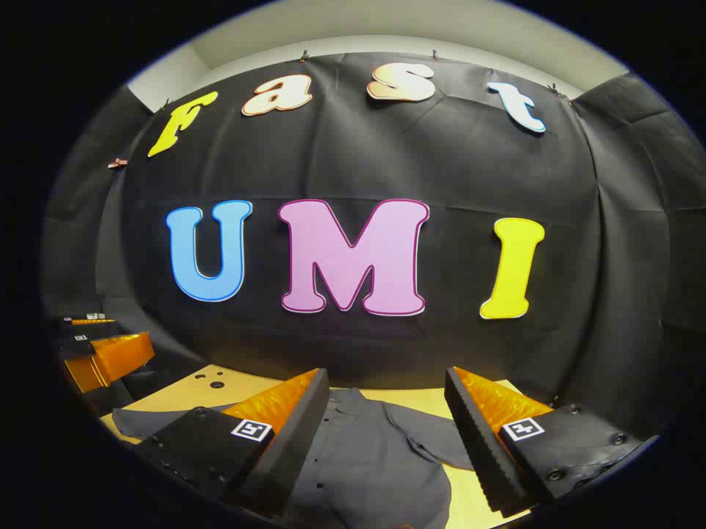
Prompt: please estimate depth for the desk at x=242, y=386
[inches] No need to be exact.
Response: It's 24 in away.

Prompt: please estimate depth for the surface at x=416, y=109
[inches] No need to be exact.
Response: It's 20 in away.

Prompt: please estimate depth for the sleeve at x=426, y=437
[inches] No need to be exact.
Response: It's 14 in away.

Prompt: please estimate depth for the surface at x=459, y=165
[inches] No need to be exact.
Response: It's 20 in away.

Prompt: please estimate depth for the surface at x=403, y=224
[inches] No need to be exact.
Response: It's 21 in away.

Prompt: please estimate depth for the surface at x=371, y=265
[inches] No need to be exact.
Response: It's 22 in away.

